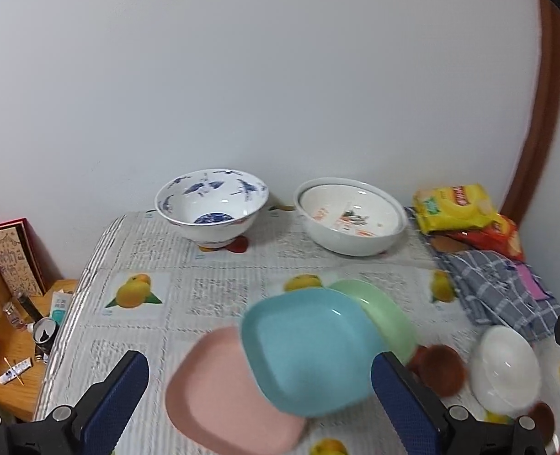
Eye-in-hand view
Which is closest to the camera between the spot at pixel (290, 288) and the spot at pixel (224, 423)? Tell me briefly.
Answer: That's the spot at pixel (224, 423).
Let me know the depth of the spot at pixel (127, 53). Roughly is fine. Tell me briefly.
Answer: It's about 38cm away.
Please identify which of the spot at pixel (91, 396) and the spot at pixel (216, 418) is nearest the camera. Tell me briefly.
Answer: It's the spot at pixel (91, 396).
